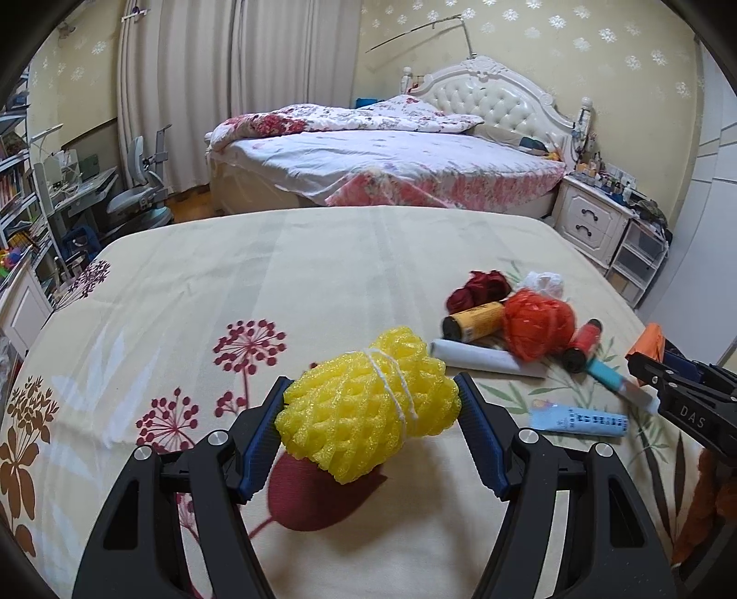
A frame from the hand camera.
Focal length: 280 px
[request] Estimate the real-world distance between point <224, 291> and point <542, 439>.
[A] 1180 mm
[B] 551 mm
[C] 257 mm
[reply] [C]
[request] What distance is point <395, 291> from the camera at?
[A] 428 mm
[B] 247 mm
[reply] [B]
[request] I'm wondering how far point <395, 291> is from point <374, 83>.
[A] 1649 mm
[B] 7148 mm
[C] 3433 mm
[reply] [C]
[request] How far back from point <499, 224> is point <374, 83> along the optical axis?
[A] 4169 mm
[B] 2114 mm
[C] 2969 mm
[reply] [B]
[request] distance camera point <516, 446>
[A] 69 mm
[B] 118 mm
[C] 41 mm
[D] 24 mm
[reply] [A]
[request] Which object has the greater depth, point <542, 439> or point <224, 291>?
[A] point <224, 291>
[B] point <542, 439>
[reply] [A]
